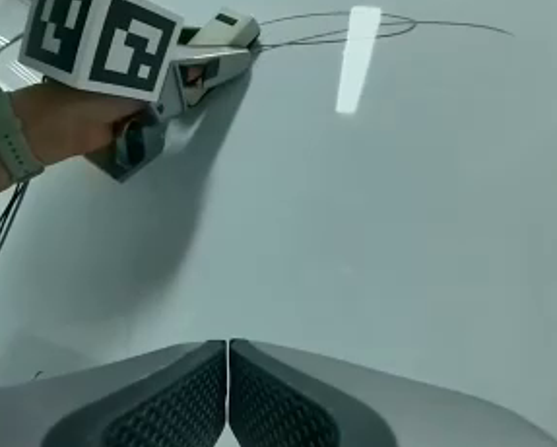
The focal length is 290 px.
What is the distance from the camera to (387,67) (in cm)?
24.6

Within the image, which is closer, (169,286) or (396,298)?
(396,298)

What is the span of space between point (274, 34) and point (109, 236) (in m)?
0.283

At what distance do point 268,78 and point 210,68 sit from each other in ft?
0.204

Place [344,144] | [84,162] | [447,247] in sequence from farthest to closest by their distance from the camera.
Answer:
[84,162], [344,144], [447,247]

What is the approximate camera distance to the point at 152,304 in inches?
10.01

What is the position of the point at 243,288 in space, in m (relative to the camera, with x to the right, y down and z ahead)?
(-0.028, 0.054, 0.240)

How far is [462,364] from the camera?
0.636 feet

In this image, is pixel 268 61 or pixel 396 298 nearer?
pixel 396 298

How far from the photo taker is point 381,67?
0.247 meters

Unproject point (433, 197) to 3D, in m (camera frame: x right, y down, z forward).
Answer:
(0.122, -0.019, 0.220)

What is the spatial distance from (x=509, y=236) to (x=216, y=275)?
0.778 ft

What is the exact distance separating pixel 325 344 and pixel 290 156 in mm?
156

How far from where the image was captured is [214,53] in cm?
23.2

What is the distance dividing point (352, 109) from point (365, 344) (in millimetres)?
192

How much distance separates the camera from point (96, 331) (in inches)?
10.32

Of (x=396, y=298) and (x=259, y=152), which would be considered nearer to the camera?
(x=396, y=298)

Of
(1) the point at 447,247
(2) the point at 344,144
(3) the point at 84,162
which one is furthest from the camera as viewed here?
(3) the point at 84,162

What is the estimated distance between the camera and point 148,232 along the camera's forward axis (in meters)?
0.269

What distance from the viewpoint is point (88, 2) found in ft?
0.388

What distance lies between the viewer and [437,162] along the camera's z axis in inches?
8.79

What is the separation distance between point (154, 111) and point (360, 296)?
21.9 centimetres

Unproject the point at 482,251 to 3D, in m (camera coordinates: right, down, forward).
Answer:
(0.154, 0.024, 0.205)
